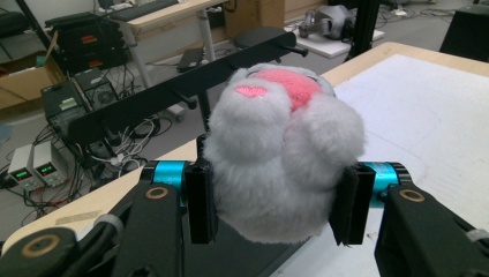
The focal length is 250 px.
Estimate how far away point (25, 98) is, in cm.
186.0
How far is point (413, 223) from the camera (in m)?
0.059
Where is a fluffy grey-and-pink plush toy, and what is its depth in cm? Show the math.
Position in the image: (281, 150)
Opposite edges: (210, 119), (336, 185)
Span in pixels = sqrt((336 - 210)^2 + (185 - 119)^2) = 142 px
True span ≈ 4.6 cm
Distance = focal length * true span / span in pixels = 250 * 4.6 / 142 = 8.1 cm
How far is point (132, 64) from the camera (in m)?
2.474
